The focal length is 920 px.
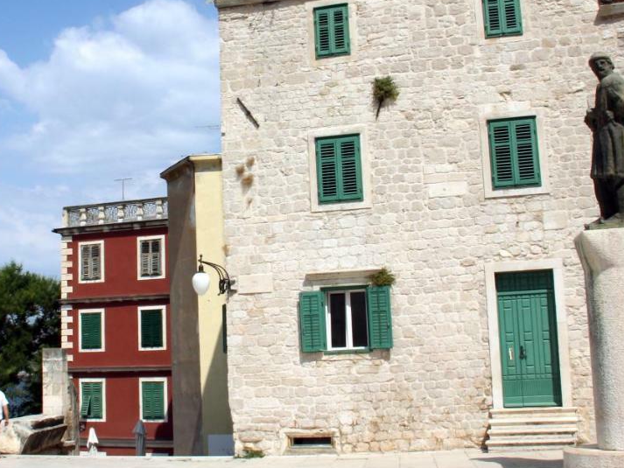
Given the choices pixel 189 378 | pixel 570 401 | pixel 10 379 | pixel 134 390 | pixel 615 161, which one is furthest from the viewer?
pixel 10 379

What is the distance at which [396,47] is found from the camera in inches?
661

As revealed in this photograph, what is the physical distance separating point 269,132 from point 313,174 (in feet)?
3.86

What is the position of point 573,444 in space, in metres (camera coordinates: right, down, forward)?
(4.16, 3.36, 15.23)

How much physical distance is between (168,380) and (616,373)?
102 feet

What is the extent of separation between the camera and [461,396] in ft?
52.2

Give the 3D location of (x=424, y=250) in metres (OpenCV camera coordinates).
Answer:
(1.94, 0.28, 16.25)

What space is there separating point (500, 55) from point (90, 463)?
10.1m

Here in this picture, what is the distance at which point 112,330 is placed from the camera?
41755 millimetres

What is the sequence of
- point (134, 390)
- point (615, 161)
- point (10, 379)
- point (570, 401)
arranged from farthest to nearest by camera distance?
point (10, 379)
point (134, 390)
point (570, 401)
point (615, 161)

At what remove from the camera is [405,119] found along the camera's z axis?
16588 mm

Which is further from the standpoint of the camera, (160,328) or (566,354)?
(160,328)

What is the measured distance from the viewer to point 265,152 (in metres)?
17.0

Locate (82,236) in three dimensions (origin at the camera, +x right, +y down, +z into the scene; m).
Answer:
(-10.82, 0.13, 42.82)

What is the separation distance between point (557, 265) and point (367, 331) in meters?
3.41

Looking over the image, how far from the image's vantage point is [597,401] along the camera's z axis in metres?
11.4

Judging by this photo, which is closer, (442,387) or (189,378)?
(442,387)

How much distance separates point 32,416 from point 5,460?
554 cm

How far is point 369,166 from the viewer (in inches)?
651

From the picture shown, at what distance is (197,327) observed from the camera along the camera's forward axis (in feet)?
76.4

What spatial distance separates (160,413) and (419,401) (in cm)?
2615

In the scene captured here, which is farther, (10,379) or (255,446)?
(10,379)

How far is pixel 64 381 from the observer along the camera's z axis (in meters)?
40.0
